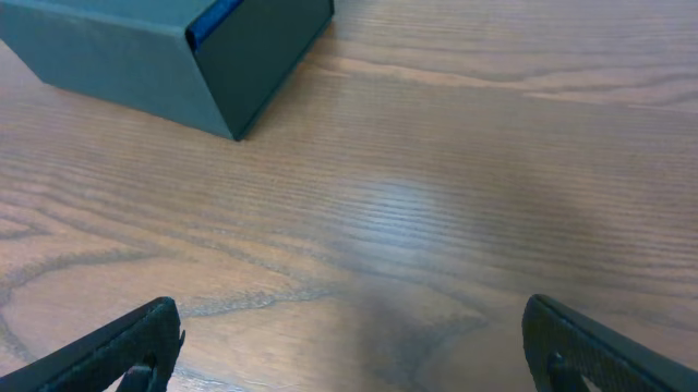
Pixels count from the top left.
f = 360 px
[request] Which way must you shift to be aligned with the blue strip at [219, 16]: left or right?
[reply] left
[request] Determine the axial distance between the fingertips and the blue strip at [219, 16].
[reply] about 6.2 inches
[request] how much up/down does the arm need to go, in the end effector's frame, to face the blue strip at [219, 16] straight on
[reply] 3.2 inches up
